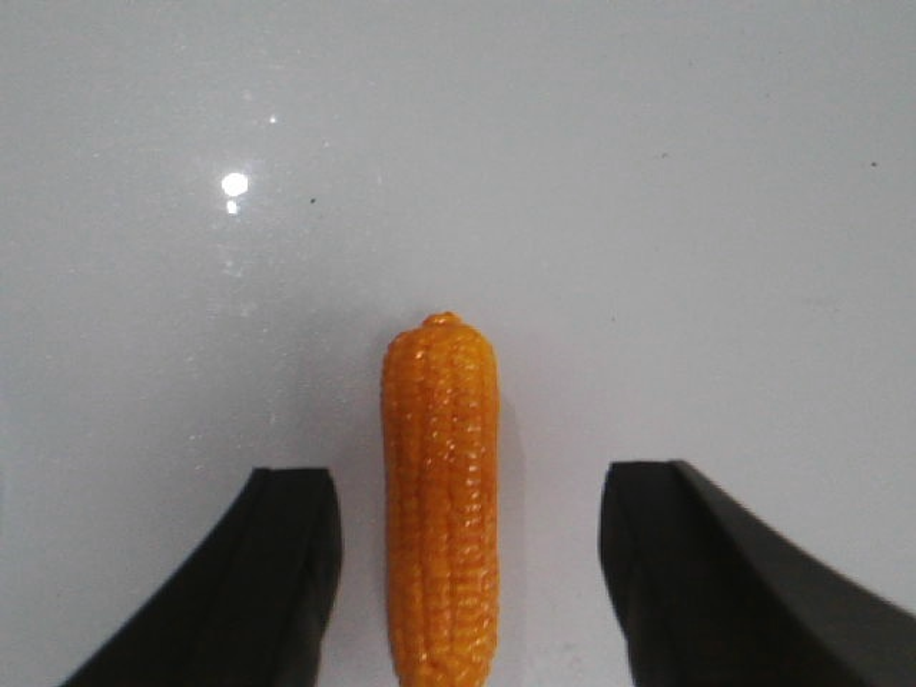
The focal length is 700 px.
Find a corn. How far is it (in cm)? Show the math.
Location: (440, 394)
Opposite edges: (388, 499), (495, 499)
Size in the image = 495 - 388 = 107 px
True size ≈ 3.7 cm
Depth = focal length * true size / size in the image = 700 * 3.7 / 107 = 24.2 cm
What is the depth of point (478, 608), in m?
0.224
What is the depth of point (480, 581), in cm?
22.5
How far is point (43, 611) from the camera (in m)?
0.259
